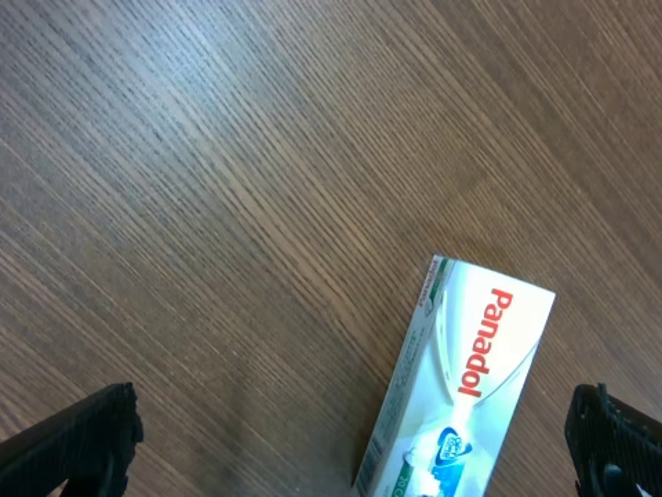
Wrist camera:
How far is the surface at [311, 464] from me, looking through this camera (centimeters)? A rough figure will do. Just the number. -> 21
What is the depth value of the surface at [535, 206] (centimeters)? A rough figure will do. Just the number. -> 21
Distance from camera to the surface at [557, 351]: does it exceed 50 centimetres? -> no
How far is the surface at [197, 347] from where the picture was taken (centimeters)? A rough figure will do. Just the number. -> 20
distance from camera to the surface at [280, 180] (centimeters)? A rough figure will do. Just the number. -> 20
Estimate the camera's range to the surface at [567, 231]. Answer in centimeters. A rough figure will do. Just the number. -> 22
